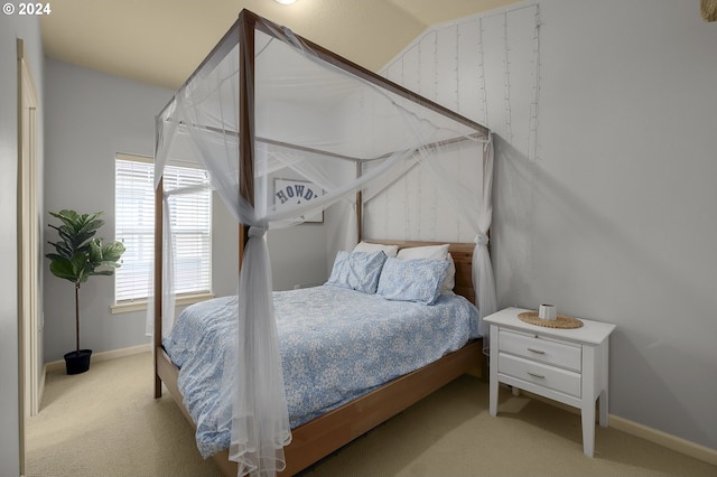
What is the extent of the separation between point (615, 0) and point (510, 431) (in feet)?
9.75

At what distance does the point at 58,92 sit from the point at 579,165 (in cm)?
439

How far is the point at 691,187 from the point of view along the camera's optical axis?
2004 mm

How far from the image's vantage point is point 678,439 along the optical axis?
2.05 m

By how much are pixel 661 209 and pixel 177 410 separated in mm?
3522

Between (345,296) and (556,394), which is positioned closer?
(556,394)

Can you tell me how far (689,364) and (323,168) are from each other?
9.16 feet

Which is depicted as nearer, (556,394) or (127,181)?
(556,394)

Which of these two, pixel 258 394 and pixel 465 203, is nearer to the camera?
pixel 258 394

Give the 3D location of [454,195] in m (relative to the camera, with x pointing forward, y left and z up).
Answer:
(2.68, -0.76, 0.34)

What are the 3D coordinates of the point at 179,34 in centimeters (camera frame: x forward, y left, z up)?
(275, 147, 168)

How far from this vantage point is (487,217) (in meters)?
2.81

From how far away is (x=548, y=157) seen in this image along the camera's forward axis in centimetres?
259

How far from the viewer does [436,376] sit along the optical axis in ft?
7.72

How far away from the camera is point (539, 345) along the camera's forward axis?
2.19m

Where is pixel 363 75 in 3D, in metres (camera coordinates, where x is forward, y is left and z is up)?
(1.94, -0.03, 0.94)

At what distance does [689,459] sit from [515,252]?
157cm

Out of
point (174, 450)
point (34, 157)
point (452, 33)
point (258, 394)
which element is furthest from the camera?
point (452, 33)

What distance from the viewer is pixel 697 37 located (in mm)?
1977

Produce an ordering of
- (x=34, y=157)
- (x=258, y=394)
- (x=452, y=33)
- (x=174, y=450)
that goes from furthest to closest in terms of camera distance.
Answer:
1. (x=452, y=33)
2. (x=34, y=157)
3. (x=174, y=450)
4. (x=258, y=394)

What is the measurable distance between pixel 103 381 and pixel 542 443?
134 inches

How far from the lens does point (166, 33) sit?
107 inches

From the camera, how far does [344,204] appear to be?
417 cm
